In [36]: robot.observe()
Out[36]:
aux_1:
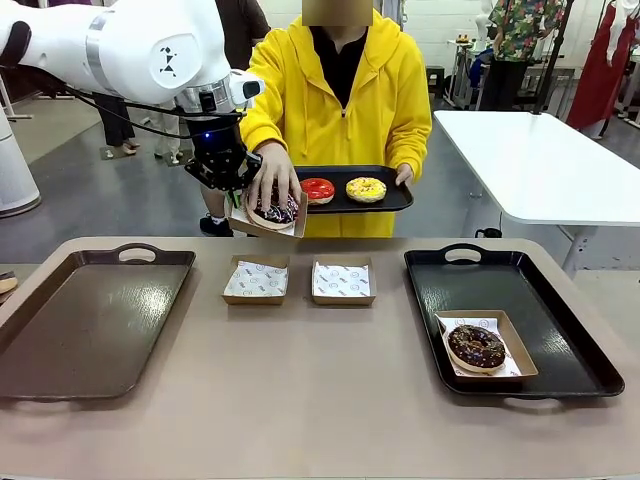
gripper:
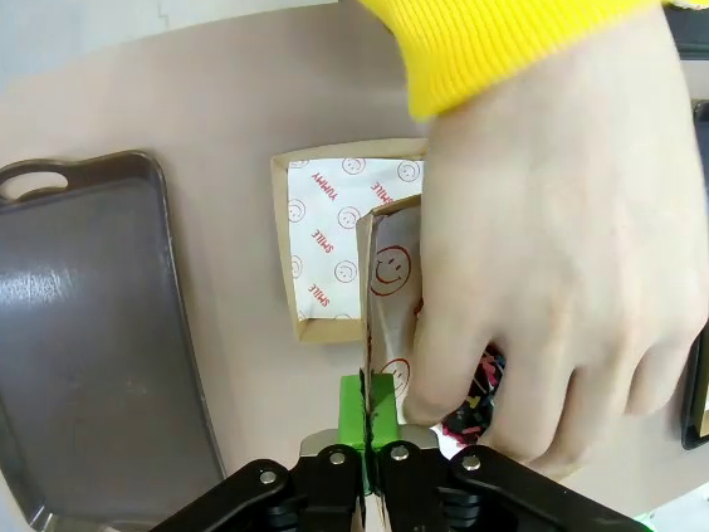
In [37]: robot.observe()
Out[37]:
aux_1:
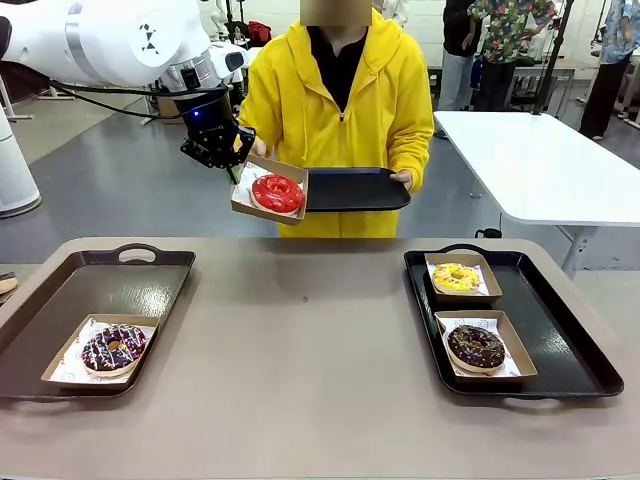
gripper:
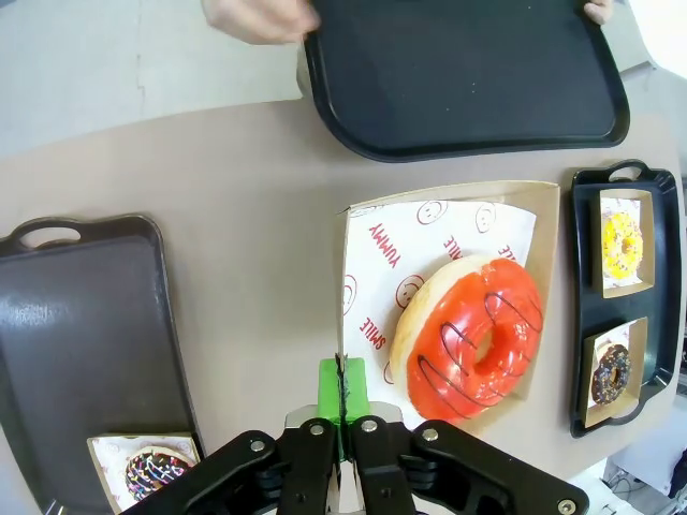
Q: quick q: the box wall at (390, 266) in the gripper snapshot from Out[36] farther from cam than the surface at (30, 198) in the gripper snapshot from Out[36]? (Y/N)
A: N
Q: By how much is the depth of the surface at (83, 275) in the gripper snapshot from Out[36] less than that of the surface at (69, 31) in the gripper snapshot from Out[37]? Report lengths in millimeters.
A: 620
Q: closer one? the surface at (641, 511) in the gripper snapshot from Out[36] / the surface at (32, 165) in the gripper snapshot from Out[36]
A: surface at (32, 165) in the gripper snapshot from Out[36]
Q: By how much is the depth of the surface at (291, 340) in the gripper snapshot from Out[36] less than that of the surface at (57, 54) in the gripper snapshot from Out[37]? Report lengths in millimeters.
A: 600
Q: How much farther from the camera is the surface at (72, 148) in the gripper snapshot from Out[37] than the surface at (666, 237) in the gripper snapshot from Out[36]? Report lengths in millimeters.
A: 238
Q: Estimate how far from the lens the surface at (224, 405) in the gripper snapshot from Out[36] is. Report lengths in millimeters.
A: 382
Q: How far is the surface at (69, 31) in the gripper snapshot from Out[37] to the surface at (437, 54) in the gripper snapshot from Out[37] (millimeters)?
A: 1449
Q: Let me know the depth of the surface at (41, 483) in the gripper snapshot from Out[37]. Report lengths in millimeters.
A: 349
